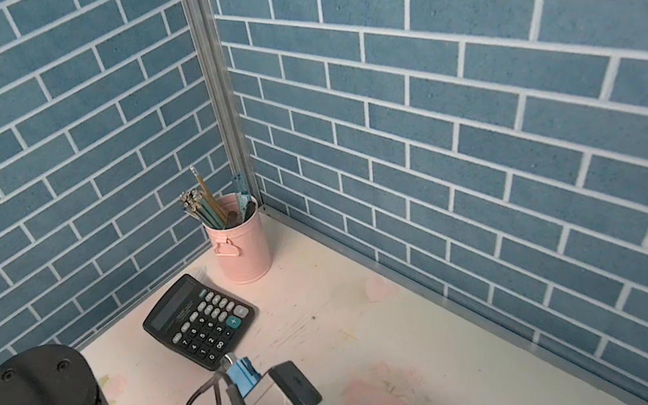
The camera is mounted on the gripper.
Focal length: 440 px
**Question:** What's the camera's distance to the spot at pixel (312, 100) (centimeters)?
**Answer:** It's roughly 67 cm from the lens.

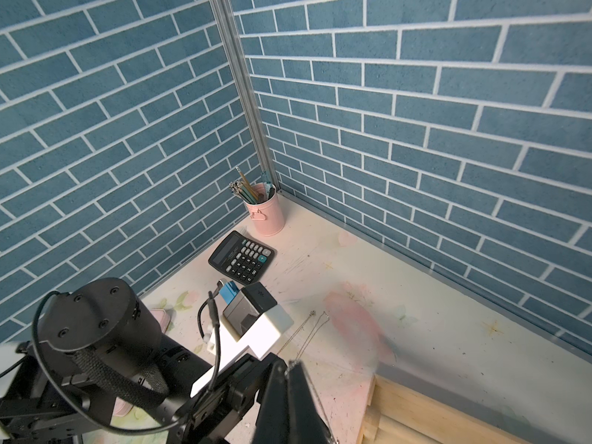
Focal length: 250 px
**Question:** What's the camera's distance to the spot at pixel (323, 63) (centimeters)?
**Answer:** It's roughly 49 cm from the lens.

